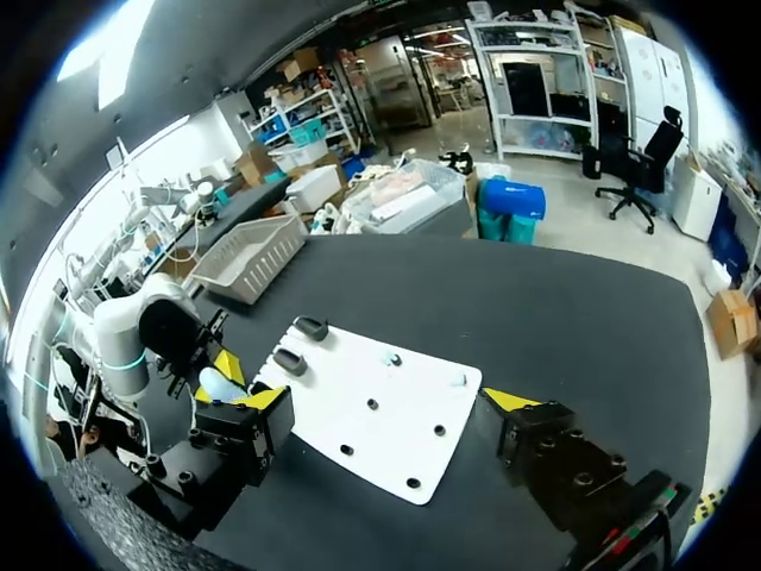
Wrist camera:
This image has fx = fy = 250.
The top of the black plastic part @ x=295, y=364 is 0.04 metres above the work surface.
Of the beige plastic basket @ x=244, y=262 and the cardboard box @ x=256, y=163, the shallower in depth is the beige plastic basket.
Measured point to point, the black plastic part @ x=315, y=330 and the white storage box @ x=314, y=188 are 1.63 metres apart.
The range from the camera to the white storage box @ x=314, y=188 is 1.66 metres.
